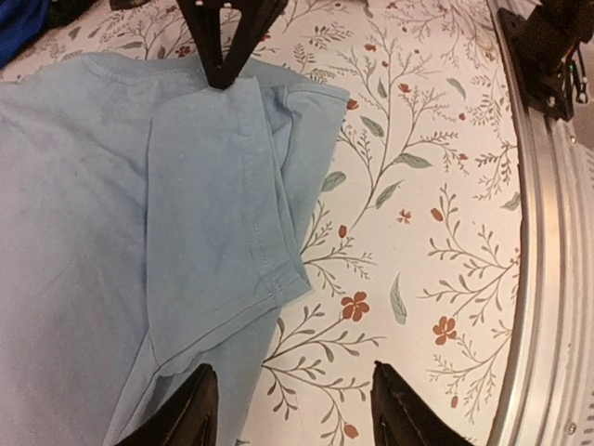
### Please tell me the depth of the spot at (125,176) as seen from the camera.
21.0 centimetres, roughly.

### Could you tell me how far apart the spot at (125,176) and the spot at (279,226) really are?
Approximately 12.3 centimetres.

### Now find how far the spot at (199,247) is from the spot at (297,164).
Approximately 8.2 centimetres.

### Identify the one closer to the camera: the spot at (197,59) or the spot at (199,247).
Going with the spot at (199,247).

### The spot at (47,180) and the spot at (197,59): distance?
It comes to 16.3 centimetres.

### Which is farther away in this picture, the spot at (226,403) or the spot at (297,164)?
It's the spot at (297,164).

